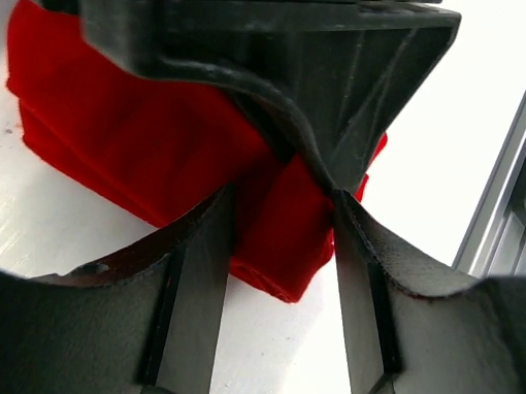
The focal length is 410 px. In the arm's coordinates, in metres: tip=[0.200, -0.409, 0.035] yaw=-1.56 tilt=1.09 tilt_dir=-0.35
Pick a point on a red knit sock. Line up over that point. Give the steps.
Red knit sock: pixel (126, 127)
Where the gripper would land: (283, 197)
Gap right in the picture ≈ -0.053 m
Gap up in the picture ≈ 0.023 m
Picture right, in the arm's axes = (cos(yaw), sin(yaw)) = (cos(-1.56), sin(-1.56)) = (0.011, -1.000)
Picture up, in the arm's axes = (-sin(yaw), cos(yaw)) = (1.000, 0.011)
Move = gap right × picture right + gap up × picture up = -0.053 × (0.011, -1.000) + 0.023 × (1.000, 0.011) = (0.022, 0.053) m
Target = tip + move = (0.200, -0.409) + (0.022, 0.053) = (0.222, -0.356) m
Distance to move = √(0.022² + 0.053²) = 0.057 m
Lined up before the move (within 0.02 m)? 0.057 ≥ 0.02, so no
